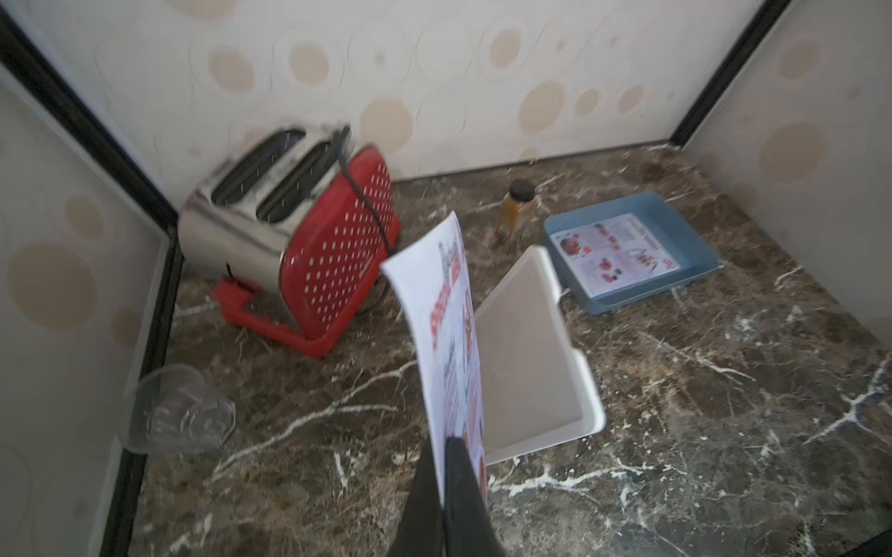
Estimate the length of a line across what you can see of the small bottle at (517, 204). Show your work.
Real size: about 9.0 cm
Edges: (505, 231), (528, 181)
Size in the image = sqrt((528 - 505)^2 + (231 - 181)^2) = 55 px
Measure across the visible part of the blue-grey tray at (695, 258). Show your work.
Real size: about 19.0 cm
Edges: (614, 200), (647, 296)
Size in the image = sqrt((647 - 614)^2 + (296 - 200)^2) = 102 px
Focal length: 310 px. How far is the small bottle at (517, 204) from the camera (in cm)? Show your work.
Depth = focal length * real size / size in the image = 310 * 9.0 / 55 = 50.7 cm
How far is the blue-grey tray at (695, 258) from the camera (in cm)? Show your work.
Depth = focal length * real size / size in the image = 310 * 19.0 / 102 = 57.7 cm
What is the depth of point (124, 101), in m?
0.46
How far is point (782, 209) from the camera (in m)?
0.66
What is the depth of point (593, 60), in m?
0.62
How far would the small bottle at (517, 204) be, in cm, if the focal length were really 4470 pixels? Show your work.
Depth = focal length * real size / size in the image = 4470 * 9.0 / 55 = 731.5 cm
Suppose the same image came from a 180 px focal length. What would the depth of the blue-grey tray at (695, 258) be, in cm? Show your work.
Depth = focal length * real size / size in the image = 180 * 19.0 / 102 = 33.5 cm
